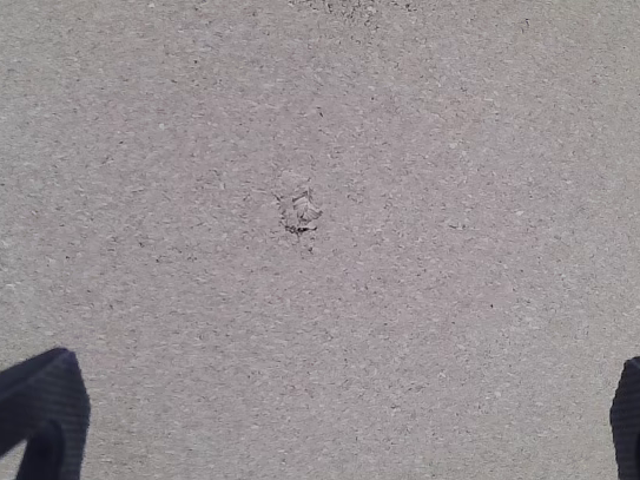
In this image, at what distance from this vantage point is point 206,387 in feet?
0.647

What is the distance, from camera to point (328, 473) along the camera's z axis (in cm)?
20.8

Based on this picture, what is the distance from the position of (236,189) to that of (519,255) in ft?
0.320

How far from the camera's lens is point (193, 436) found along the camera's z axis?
19.8cm

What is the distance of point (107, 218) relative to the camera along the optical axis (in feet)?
0.614

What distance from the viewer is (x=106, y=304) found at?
18.9 centimetres

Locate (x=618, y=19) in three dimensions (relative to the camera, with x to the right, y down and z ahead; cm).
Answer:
(11.5, -8.6, 21.7)

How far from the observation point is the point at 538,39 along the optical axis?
0.210 meters

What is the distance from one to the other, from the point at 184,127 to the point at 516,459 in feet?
0.545

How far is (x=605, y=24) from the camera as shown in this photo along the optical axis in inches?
8.48

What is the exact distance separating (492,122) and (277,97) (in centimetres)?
7.2

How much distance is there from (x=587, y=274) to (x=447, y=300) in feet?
0.188

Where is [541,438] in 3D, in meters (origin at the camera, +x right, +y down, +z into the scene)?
(0.083, 0.075, 0.224)

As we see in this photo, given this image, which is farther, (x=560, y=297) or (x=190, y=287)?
(x=560, y=297)

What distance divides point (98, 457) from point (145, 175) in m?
0.093

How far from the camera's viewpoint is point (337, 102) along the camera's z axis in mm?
198

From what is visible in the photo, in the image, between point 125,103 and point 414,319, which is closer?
point 125,103

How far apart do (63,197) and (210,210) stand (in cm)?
4.7

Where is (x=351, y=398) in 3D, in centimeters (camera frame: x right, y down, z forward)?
(1.0, 5.1, 20.7)

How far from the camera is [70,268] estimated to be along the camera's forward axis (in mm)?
186

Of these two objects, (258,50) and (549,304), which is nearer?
(258,50)
